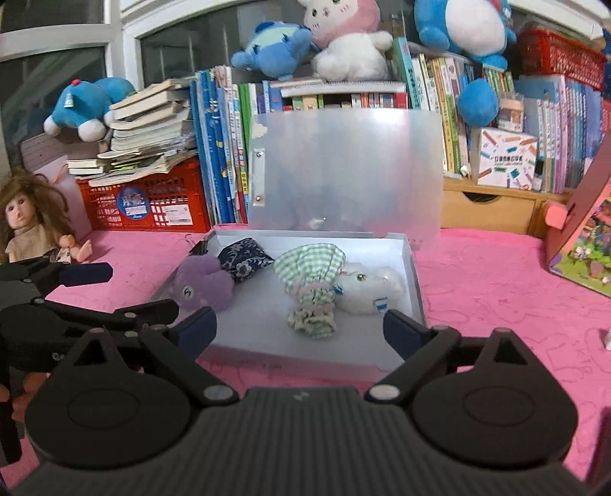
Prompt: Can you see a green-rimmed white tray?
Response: No.

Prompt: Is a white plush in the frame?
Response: Yes.

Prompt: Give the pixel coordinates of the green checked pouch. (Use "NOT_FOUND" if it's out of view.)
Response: (311, 282)

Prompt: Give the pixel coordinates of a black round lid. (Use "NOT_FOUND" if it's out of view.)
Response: NOT_FOUND

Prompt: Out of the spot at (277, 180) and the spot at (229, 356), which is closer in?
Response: spot at (229, 356)

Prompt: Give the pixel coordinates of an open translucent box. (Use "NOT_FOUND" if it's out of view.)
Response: (411, 275)

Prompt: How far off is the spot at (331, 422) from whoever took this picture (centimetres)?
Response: 4.7

